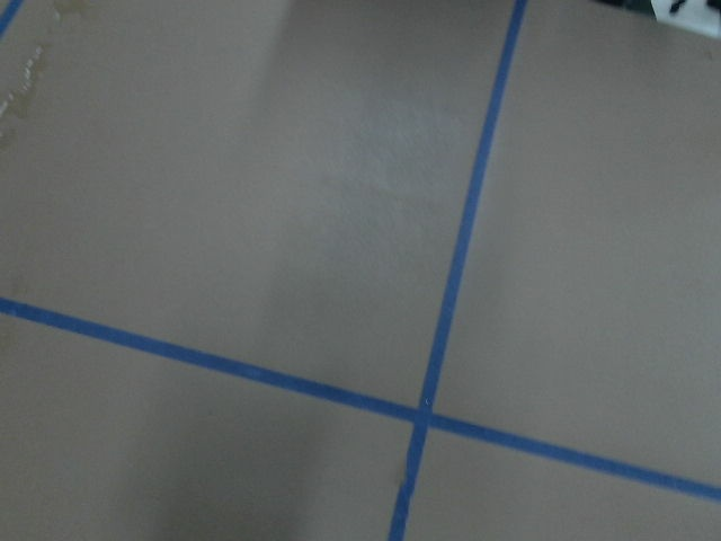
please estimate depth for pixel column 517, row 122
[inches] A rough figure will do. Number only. 17
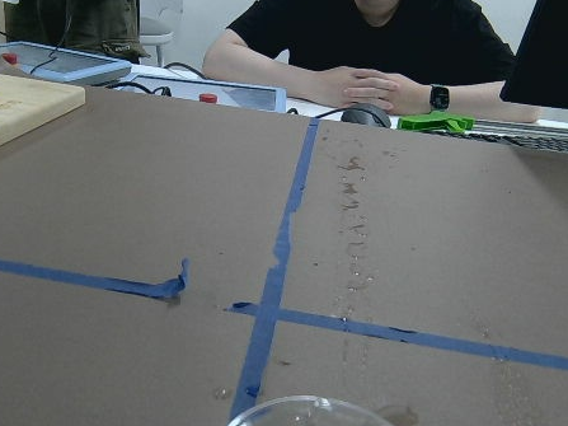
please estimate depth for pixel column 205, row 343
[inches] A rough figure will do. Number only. 10
